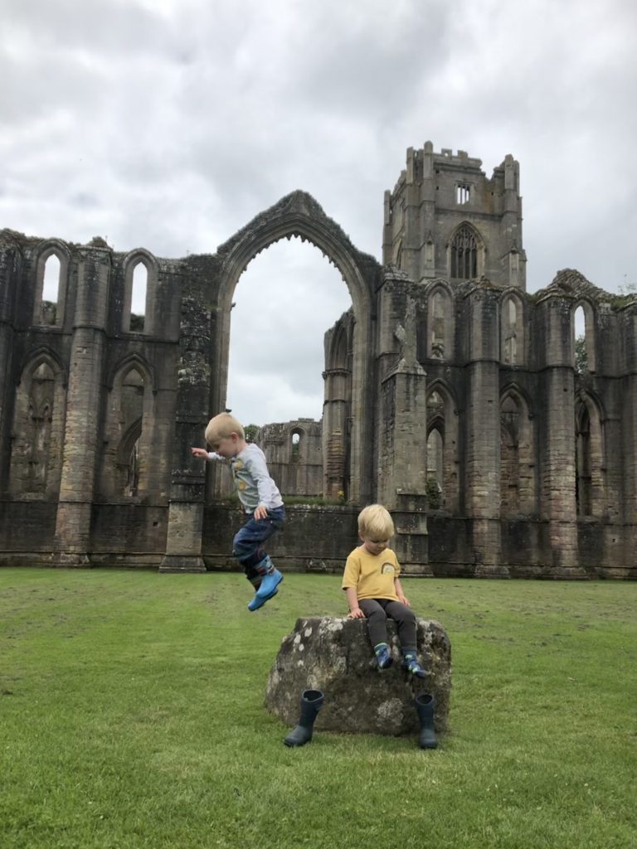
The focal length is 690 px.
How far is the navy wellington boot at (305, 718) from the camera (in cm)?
443.0
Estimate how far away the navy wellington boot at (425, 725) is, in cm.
448.4
